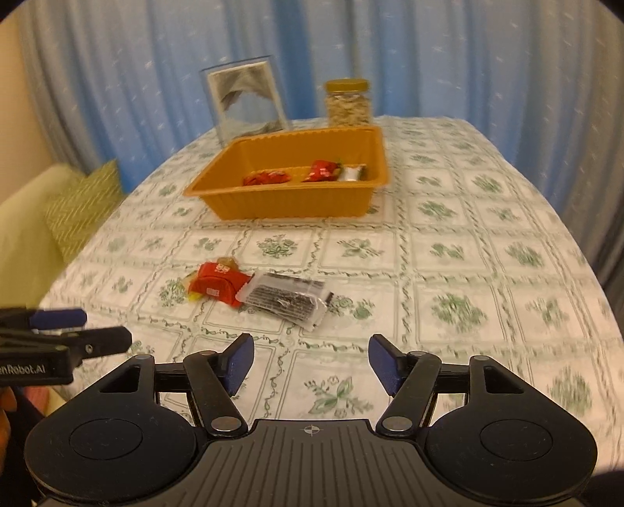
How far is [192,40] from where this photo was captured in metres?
0.685

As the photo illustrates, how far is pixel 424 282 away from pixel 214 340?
212 mm

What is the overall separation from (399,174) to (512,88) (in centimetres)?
68.0

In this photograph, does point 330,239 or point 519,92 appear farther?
point 519,92

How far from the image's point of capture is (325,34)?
2.026 feet

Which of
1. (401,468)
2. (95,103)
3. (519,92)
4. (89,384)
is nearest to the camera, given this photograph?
(401,468)

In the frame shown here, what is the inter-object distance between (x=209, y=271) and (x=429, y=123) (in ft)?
2.261

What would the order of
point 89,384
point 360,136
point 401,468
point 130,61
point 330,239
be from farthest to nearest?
point 130,61 → point 360,136 → point 330,239 → point 89,384 → point 401,468

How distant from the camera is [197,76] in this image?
0.787 meters

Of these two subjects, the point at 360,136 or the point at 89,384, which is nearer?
the point at 89,384

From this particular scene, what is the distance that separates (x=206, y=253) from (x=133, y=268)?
122 millimetres

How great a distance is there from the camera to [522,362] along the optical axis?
19.0cm

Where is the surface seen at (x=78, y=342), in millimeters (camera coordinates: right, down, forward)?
(-139, 43, 129)

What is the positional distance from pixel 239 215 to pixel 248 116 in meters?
0.334

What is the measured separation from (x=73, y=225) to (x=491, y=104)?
5.083 ft

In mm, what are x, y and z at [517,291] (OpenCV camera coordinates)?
(212, 22, 245)

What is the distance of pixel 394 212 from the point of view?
0.376 metres

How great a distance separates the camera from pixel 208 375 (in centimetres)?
7.8

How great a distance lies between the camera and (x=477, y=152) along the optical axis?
48.9 centimetres

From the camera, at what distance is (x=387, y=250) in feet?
1.049

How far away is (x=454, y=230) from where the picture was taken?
33.0 centimetres

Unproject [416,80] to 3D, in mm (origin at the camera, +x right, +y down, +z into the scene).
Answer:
(318, -571, 704)

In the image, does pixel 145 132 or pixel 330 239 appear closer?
pixel 330 239
